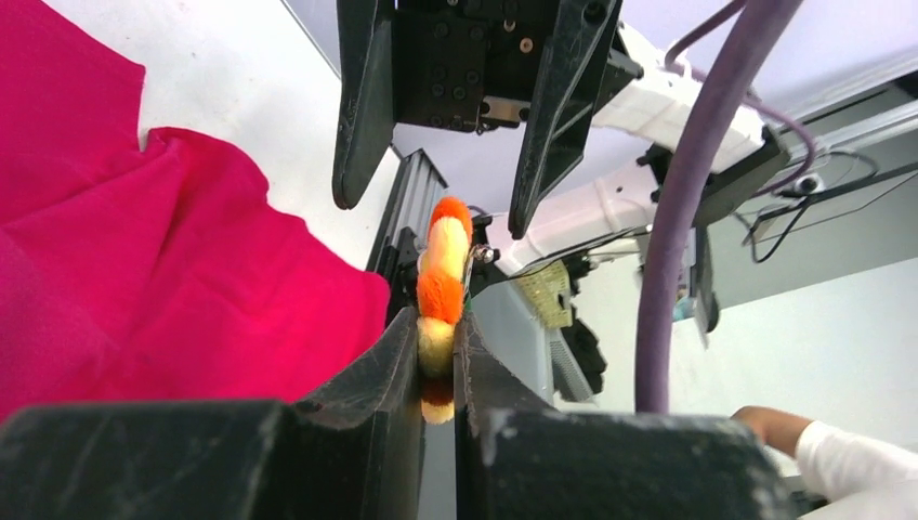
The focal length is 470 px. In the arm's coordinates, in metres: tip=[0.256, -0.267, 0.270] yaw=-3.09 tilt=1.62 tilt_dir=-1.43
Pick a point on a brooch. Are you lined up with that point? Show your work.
Brooch: pixel (442, 284)
Going straight down, the gripper lands at: (39, 469)
Offset right in the image ≈ -0.024 m (as if seen from straight overhead; perspective puts the point's pixel right of the landing spot)
Offset up in the image ≈ -0.012 m (as if seen from straight overhead; perspective puts the point's pixel above the landing spot)
Image right, in the arm's axes = (cos(yaw), sin(yaw)) = (cos(-3.09), sin(-3.09)) = (-0.999, -0.052)
Image up, in the arm's axes = (-sin(yaw), cos(yaw)) = (0.052, -0.999)
Move = offset right * image right + offset up * image up = -0.024 * (-0.999, -0.052) + (-0.012) * (0.052, -0.999) = (0.023, 0.013) m
New position = tip + move = (0.256, -0.267) + (0.023, 0.013) = (0.279, -0.254) m
Length of the move = sqrt(0.023^2 + 0.013^2) = 0.026 m
Lined up (within 0.02 m)? 0.026 >= 0.02, so no
